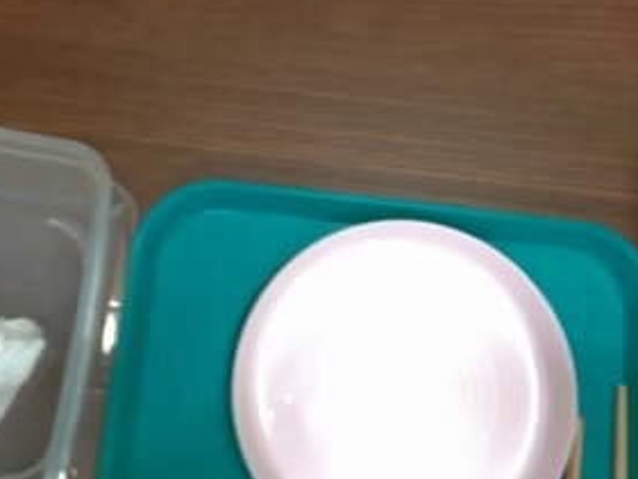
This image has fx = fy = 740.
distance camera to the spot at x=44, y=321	400 millimeters.
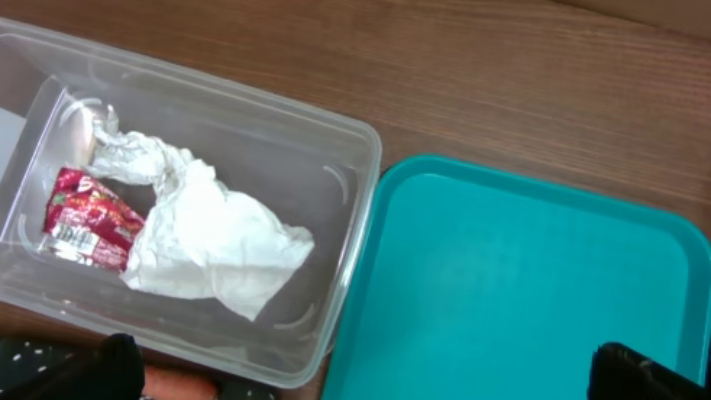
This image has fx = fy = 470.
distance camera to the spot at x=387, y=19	452 millimeters.
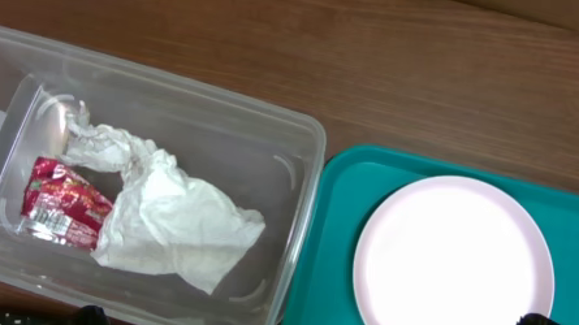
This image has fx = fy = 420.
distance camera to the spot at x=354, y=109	438 millimeters.
